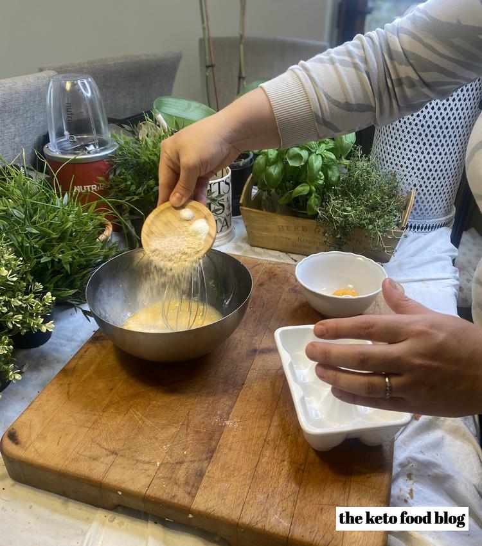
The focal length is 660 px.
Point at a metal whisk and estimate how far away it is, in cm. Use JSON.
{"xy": [186, 299], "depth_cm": 90.2}
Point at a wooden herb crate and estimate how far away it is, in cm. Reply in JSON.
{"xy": [308, 230], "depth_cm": 101.6}
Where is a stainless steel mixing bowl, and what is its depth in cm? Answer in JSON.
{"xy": [141, 291], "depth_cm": 90.0}
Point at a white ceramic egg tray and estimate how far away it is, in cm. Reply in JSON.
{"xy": [323, 403], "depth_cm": 74.6}
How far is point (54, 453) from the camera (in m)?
0.702
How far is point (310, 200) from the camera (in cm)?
97.4
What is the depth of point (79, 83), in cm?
103.2
